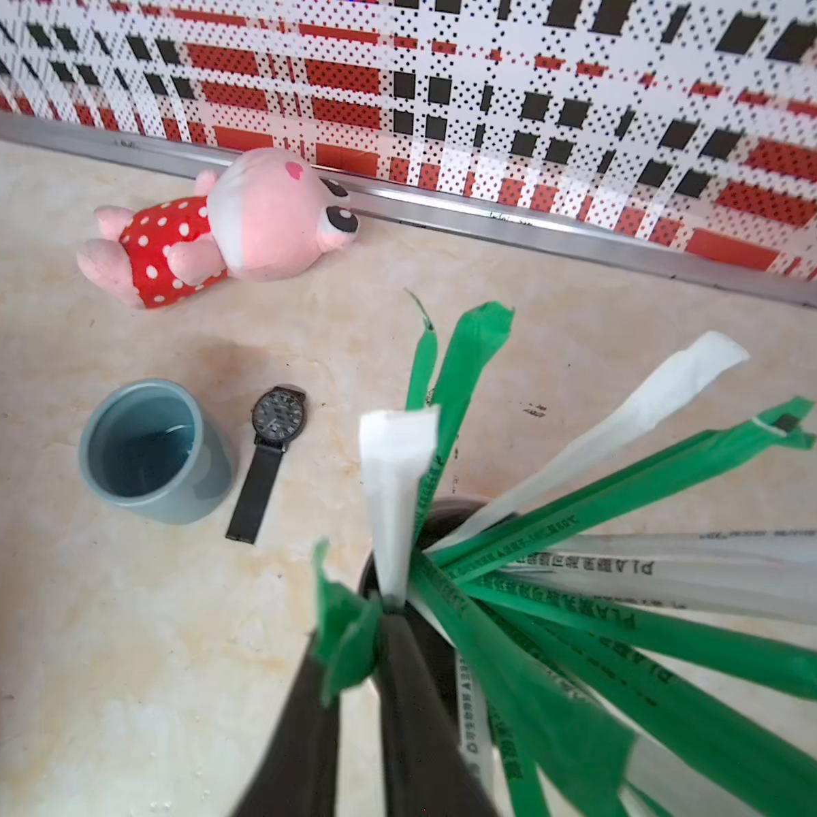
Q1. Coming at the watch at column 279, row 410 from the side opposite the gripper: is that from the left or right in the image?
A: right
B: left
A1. B

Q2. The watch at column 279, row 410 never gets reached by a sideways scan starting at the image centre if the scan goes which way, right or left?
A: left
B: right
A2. B

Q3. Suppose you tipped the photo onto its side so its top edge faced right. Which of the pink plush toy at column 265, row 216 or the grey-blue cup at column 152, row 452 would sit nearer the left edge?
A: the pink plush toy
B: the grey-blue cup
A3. B

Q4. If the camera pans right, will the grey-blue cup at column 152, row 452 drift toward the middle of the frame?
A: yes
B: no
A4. B

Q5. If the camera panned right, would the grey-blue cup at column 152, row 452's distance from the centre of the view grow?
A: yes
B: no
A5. A

